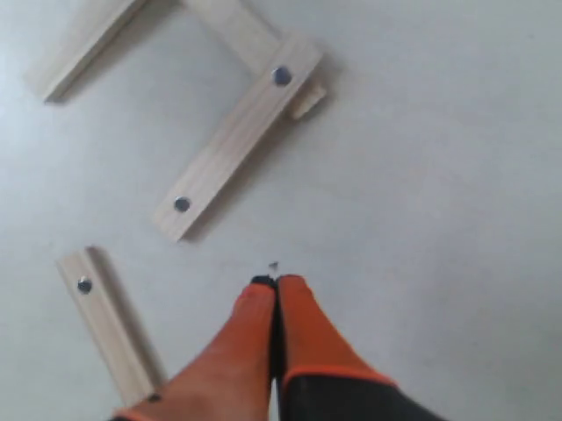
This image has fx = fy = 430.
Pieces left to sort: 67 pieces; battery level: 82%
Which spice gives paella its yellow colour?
Saffron
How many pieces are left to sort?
There are 67 pieces left to sort.
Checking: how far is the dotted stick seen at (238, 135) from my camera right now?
19.2 centimeters
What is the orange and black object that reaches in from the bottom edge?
It looks like the robot's or hand-held tool's gripper, with its fingers together.
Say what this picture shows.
It shows flat wooden strips, some with dark round spots, on a pale surface, with an orange and black gripper at the bottom.
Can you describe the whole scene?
Several light wooden strips lie on a plain, pale grey surface, mostly on the left and toward the top. Some of them have dark round spots near their ends, and two cross near the top. An orange and black gripper points in from the bottom, while the right side is mostly empty.
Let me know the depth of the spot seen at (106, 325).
20.4 centimeters
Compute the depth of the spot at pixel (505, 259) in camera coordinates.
18.5 centimeters
